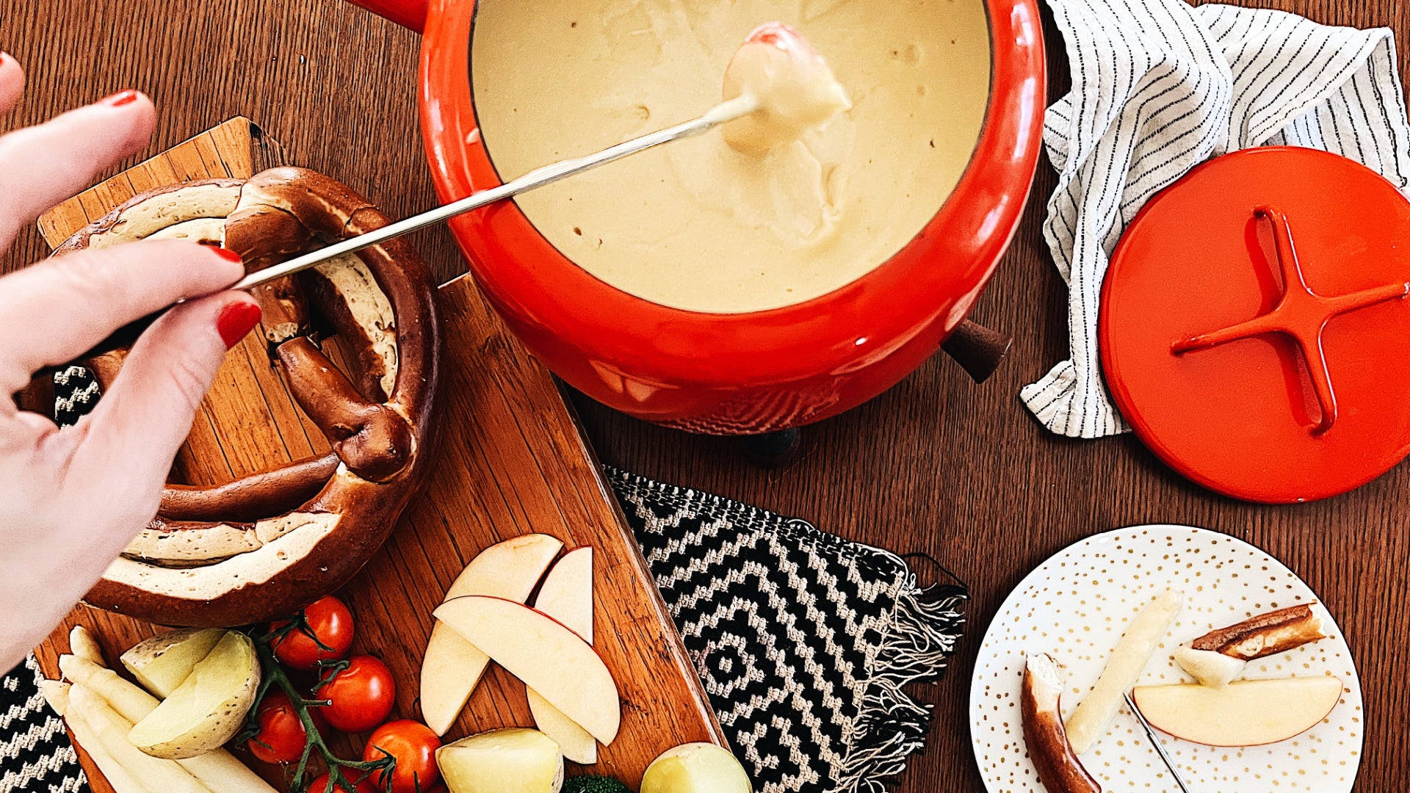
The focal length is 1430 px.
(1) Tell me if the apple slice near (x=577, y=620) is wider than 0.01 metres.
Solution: yes
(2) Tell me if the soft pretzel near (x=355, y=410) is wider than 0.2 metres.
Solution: no
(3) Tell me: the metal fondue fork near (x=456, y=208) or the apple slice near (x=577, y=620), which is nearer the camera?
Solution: the metal fondue fork
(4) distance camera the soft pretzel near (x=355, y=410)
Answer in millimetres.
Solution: 488 millimetres
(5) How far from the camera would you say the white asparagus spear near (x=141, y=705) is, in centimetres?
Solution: 51.9 centimetres
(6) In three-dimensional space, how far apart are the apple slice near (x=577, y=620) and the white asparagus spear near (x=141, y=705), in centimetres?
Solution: 16.1 centimetres
